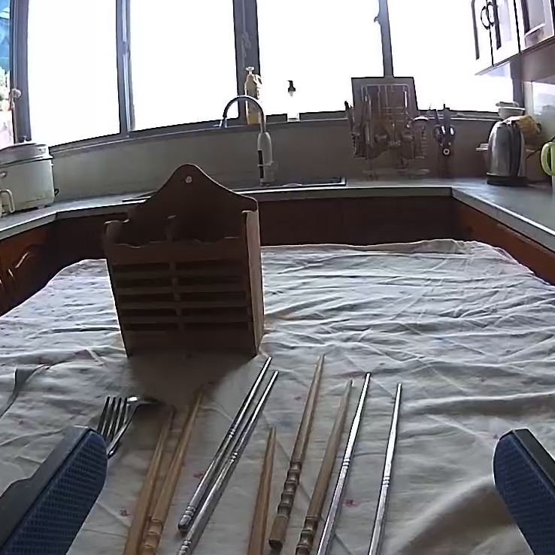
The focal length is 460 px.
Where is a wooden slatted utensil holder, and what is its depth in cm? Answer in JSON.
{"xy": [186, 277], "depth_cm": 43.2}
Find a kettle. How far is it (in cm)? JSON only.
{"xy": [504, 151], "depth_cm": 140.2}
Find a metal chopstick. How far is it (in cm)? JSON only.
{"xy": [383, 501], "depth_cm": 24.4}
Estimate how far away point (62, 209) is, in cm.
160.0
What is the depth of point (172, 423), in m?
0.337
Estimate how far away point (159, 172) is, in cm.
207.3
